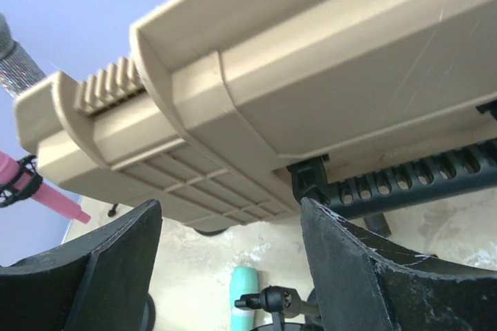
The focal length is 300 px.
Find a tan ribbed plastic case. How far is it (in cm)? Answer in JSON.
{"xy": [259, 84], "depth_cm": 13.2}
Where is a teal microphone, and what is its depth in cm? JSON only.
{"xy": [245, 277], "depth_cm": 46.3}
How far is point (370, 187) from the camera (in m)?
0.166
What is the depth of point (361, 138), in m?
0.176
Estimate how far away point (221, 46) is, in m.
0.138
